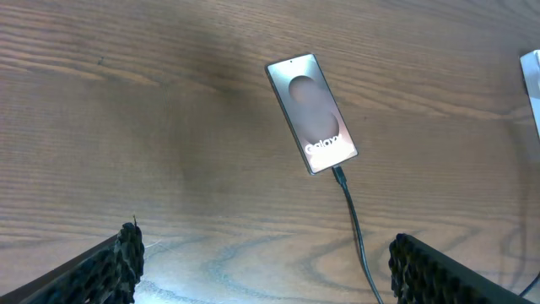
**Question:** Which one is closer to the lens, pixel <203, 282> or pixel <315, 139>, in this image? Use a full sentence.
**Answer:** Of pixel <203, 282> and pixel <315, 139>, nearest the camera position is pixel <203, 282>.

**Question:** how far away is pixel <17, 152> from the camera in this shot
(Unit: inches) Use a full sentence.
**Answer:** The camera is separated from pixel <17, 152> by 11.1 inches.

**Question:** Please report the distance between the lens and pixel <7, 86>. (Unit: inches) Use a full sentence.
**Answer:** Pixel <7, 86> sits 11.5 inches from the camera.

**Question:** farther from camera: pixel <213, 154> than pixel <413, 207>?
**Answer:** no

